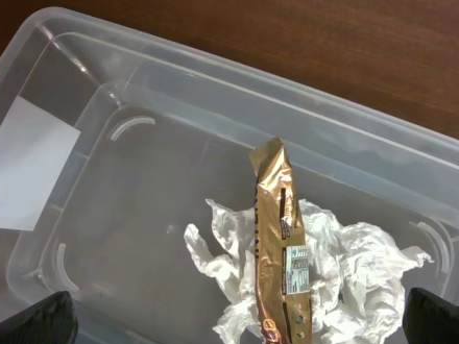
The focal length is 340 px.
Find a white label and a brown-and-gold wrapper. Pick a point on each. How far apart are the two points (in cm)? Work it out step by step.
White label: pixel (296, 251), depth ~ 21.7 cm
Brown-and-gold wrapper: pixel (282, 267), depth ~ 21.0 cm
Offset across the image ~ 1.3 cm
Depth offset = 21.7 - 21.0 = 0.7 cm
Total distance = sqrt(offset across the image**2 + depth offset**2) = sqrt(1.3**2 + 0.7**2) = 1.5 cm
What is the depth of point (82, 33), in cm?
20.2
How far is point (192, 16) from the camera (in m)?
0.303
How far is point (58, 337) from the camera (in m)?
0.087
